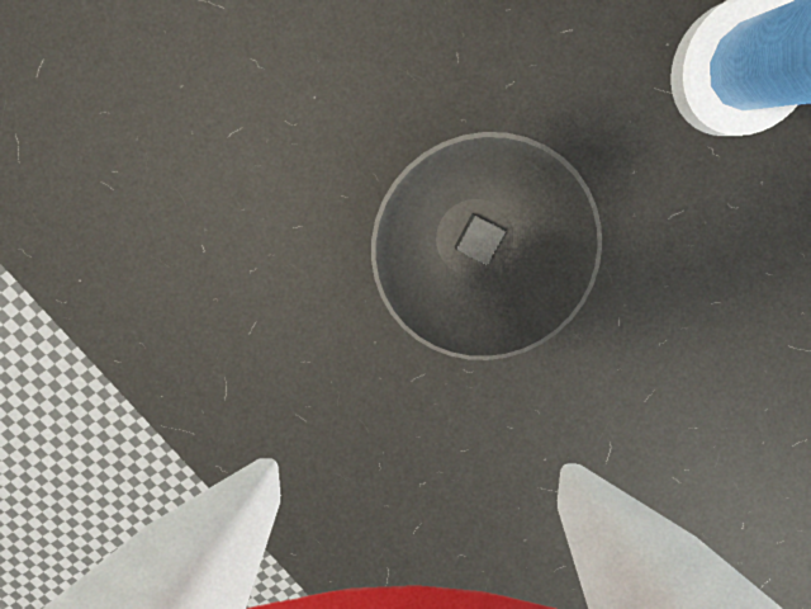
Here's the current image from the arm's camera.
How far must the arm move sideways so the gripper is aligned with the bowl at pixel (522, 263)? (in centimetres) Return JSON. Count right as positive.
=> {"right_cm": 8.0}
What left/right and up/down correction puts the spot at pixel (313, 503) dead ahead of the jaws? (in centimetres) Return JSON. Positive means right and up.
=> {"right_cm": -9.6, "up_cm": -23.9}
Could you estimate how far the block is from the fingertips of the gripper? (in centimetres) Return JSON.
=> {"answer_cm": 27.5}
Estimate the left/right move needed to align the gripper with the spot at pixel (241, 424). (in centimetres) Return JSON. Positive means right.
=> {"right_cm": -15.5}
What is the projected distance from the fingertips to the bowl along the approach direction? (in centimetres) Return JSON.
=> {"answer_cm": 28.6}
Please report the left/right offset of the spot at pixel (107, 259) from the gripper. (in centimetres) Return JSON. Use signs: + is right.
=> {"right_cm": -25.0}
Please tell me the depth of the spot at pixel (313, 503) as seen from the camera. (in centimetres) Return JSON.
=> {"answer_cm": 46.9}
